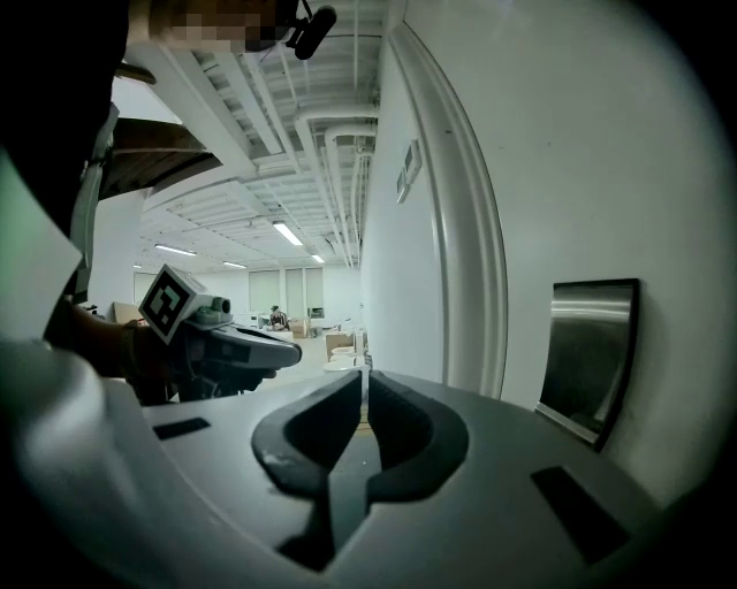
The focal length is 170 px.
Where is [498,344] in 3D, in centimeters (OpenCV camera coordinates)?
(15.6, 6.6, 17.6)

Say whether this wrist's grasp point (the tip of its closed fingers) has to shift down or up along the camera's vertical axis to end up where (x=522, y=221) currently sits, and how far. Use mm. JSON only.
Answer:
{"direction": "up", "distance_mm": 122}

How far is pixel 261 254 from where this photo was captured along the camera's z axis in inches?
138.57

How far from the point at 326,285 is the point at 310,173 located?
2.592 m

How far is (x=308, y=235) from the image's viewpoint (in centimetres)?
318.2

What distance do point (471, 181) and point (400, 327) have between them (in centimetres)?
56.5

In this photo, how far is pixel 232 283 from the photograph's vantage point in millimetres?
3637

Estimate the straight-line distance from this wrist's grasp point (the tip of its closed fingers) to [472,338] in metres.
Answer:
0.181

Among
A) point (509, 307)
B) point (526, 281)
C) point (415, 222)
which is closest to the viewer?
point (526, 281)

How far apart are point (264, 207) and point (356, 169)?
5.676 ft

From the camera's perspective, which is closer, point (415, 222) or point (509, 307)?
point (509, 307)

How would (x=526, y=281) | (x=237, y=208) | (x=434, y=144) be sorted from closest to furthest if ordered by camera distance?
(x=526, y=281) < (x=434, y=144) < (x=237, y=208)

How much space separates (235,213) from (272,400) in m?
3.182

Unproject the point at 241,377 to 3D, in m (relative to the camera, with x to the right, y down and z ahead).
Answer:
(-0.155, 0.108, 0.172)

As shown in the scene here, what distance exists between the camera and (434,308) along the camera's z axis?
345 mm

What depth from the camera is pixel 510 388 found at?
5.87 inches

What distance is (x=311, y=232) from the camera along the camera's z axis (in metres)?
3.193

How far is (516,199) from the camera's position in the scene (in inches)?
5.36

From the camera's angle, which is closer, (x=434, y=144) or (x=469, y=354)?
(x=469, y=354)

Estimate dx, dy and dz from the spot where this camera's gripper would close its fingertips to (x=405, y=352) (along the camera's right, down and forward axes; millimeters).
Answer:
(141, 172, 486)

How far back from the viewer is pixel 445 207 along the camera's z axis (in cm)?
24.2

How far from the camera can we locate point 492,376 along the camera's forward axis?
0.179 m

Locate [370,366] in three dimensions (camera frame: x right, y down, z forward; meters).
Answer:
(0.023, 0.961, 2.069)

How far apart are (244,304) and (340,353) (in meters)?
2.807

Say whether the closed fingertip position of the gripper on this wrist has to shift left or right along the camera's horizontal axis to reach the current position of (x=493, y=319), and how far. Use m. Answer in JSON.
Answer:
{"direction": "right", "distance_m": 0.159}

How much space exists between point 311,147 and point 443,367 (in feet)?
4.971

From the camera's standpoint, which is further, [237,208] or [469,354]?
[237,208]
